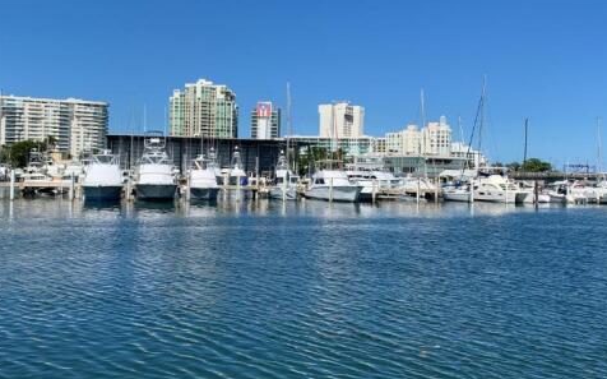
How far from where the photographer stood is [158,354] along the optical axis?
18.8 metres

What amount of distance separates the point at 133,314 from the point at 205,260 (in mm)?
14336

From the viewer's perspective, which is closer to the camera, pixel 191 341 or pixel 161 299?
pixel 191 341

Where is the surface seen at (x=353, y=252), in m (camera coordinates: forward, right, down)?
(43.90, 3.31, 4.13)

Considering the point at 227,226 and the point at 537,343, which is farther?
the point at 227,226

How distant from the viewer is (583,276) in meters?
35.5

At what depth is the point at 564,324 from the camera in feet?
78.1

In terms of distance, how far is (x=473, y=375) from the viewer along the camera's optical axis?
17526 mm

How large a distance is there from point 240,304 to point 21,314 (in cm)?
795

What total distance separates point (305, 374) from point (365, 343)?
3.53 m

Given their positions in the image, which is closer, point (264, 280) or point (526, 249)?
point (264, 280)

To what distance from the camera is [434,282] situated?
32062mm

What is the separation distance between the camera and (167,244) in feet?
150

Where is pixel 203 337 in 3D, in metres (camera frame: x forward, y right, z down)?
(20.65, -3.14, 4.63)

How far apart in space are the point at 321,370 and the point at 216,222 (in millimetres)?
51110

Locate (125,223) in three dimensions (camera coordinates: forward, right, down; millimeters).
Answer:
(62100, -16921, 3285)

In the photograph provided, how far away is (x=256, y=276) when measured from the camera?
107 ft

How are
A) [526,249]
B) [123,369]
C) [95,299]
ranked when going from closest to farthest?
[123,369], [95,299], [526,249]

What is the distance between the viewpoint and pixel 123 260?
36741 millimetres

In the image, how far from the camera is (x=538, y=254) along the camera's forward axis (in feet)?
148

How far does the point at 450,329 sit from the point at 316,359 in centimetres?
591

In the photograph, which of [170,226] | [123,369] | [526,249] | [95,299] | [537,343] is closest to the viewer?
[123,369]

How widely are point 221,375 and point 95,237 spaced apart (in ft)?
112
